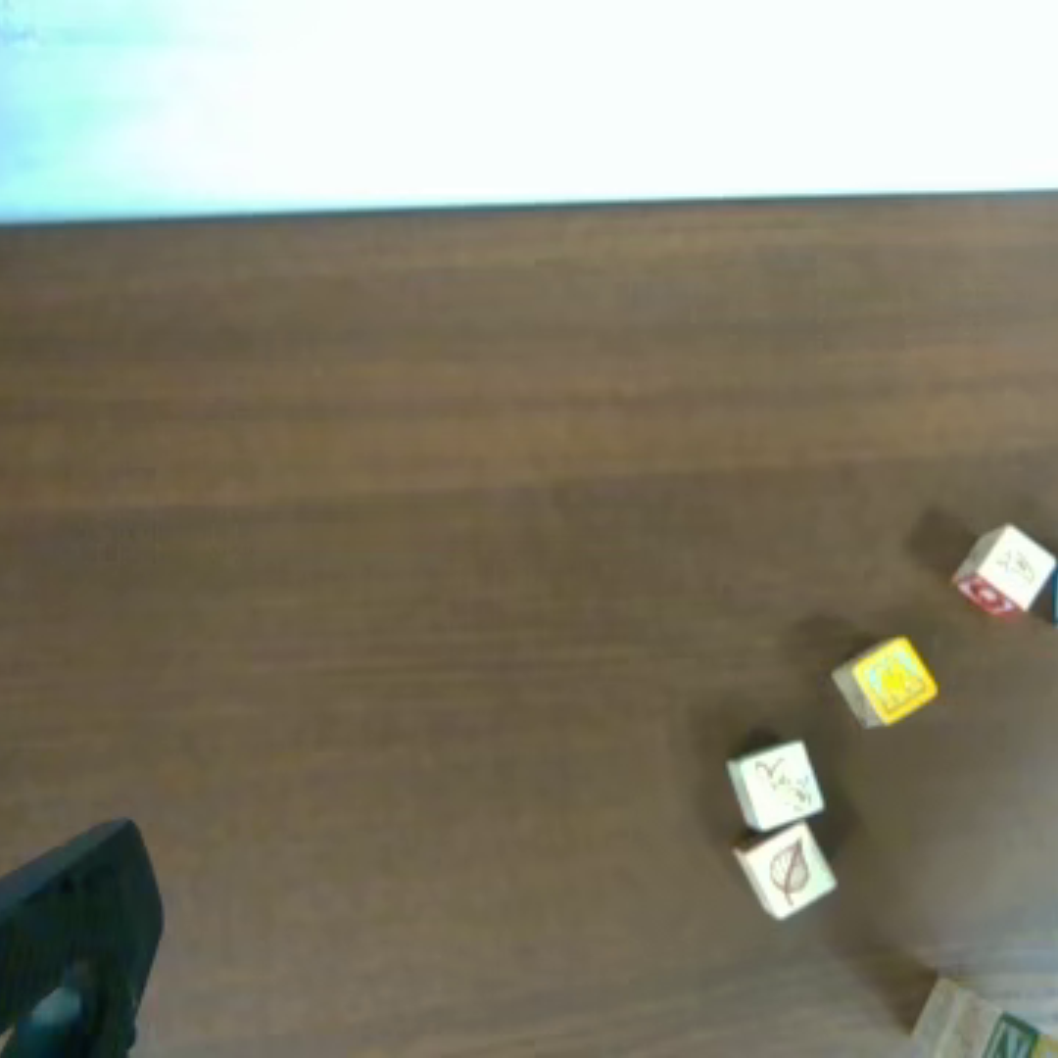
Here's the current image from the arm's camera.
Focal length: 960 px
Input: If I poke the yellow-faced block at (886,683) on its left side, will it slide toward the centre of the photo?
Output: No.
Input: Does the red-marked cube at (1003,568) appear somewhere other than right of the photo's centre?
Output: No.
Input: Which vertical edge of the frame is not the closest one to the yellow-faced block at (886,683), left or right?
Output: Left.
